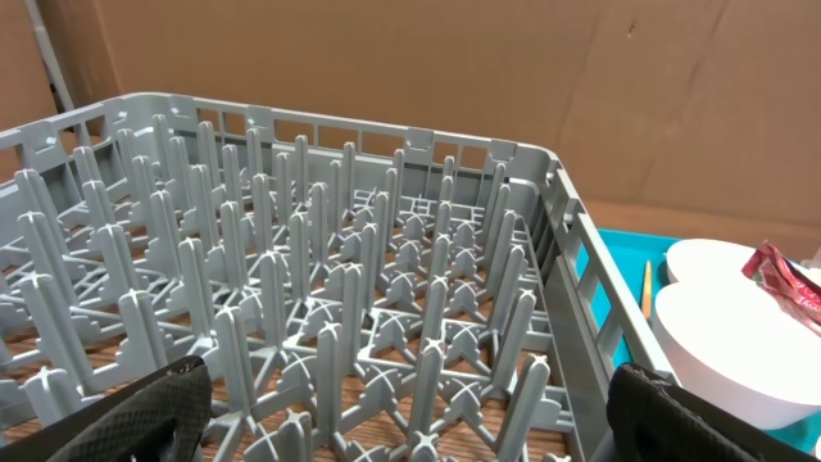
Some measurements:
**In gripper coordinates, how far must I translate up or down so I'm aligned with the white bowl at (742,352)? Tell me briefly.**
It's 129 millimetres down in the gripper's frame.

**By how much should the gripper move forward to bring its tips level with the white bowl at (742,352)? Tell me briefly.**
150 millimetres in the pointing direction.

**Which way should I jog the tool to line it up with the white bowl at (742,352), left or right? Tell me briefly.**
Right!

